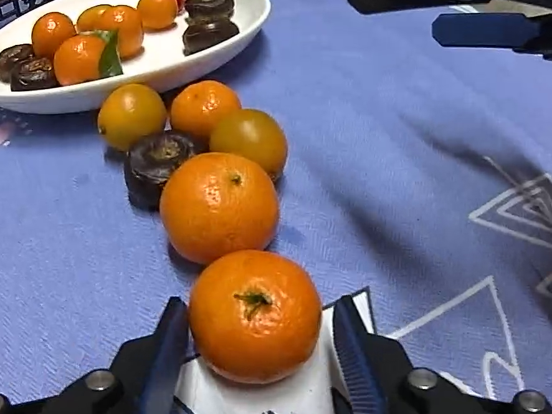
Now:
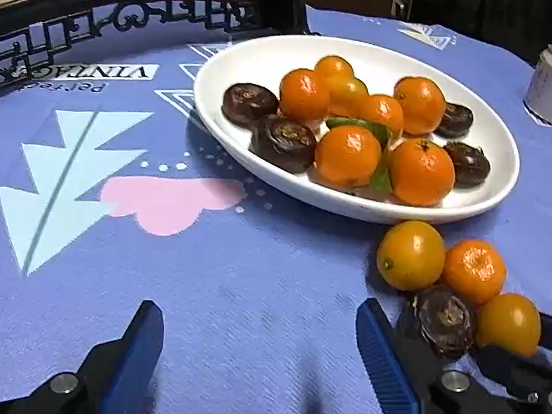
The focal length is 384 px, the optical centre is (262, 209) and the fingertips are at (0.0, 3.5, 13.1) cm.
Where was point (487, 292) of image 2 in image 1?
[211, 120]
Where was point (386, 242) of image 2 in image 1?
[100, 113]
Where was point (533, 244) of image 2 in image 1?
[310, 81]
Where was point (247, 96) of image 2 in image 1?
[11, 56]
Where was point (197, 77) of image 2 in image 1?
out of view
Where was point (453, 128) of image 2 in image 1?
[213, 13]
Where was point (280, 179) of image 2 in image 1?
[25, 103]
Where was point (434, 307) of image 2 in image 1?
[147, 149]
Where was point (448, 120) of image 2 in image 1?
[204, 7]
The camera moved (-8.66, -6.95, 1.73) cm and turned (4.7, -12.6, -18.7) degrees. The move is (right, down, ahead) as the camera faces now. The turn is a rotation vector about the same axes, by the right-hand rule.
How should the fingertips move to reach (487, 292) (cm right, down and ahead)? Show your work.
In image 1: (211, 120)
Lens distortion: too large to triangulate
Depth by eye ≈ 17.1 cm
Right of the camera ≈ 11.7 cm
Down from the camera ≈ 4.3 cm
From the fingertips = (right, down, depth) − fingertips = (11.7, 4.3, 17.1) − (0.0, 3.5, 13.1) = (11.7, 0.8, 4.0) cm
Would the fingertips close on that exact spot? no
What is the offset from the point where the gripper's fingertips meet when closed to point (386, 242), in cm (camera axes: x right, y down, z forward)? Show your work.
In image 1: (100, 113)
Lens distortion: too large to triangulate
Depth by eye ≈ 18.2 cm
Right of the camera ≈ 6.1 cm
Down from the camera ≈ 1.6 cm
From the fingertips = (right, down, depth) − fingertips = (6.1, 1.6, 18.2) − (0.0, 3.5, 13.1) = (6.1, -1.9, 5.1) cm
Would the fingertips close on that exact spot? no
